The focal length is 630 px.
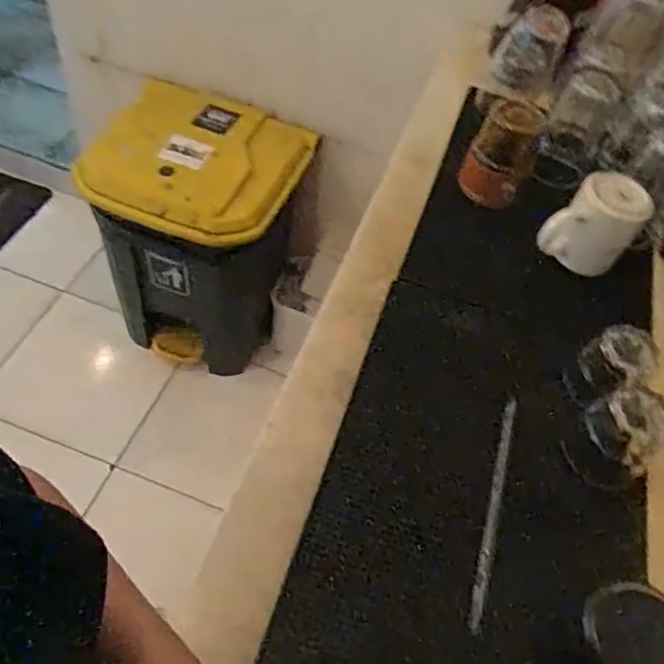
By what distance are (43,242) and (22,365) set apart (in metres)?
0.345

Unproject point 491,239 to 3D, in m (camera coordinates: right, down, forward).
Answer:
(0.210, -0.121, 0.824)

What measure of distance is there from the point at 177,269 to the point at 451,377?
2.783 ft

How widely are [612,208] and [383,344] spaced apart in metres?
0.295

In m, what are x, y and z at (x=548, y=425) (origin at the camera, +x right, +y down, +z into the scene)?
(0.202, 0.087, 0.586)

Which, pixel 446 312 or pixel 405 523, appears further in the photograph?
pixel 446 312

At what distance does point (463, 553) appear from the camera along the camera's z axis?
1.732ft

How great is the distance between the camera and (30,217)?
1765mm

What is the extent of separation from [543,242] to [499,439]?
0.267m

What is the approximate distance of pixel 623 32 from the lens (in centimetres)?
80.3

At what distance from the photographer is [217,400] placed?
60.67 inches

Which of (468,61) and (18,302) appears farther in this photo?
(18,302)

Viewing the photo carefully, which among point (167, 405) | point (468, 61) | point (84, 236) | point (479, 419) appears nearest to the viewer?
point (479, 419)

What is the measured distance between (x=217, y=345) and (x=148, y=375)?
0.195 m

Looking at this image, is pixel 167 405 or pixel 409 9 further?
pixel 167 405

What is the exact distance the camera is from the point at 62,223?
5.671 feet

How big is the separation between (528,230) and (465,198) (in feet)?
0.301

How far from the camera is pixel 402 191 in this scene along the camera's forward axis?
2.660 ft

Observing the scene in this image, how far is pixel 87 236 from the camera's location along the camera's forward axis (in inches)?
67.10

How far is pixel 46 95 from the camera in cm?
209.1

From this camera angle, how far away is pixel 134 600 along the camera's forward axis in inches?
15.30

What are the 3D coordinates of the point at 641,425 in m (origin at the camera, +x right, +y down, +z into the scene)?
(0.272, 0.082, 0.549)

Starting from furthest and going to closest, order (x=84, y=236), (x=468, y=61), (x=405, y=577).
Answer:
(x=84, y=236) → (x=468, y=61) → (x=405, y=577)
